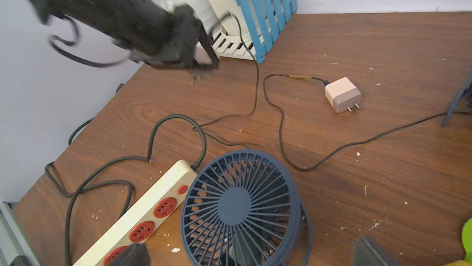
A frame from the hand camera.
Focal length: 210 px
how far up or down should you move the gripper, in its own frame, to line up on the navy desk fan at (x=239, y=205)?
7.2 centimetres down

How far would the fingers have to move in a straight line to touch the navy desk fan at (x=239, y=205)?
12.2 centimetres

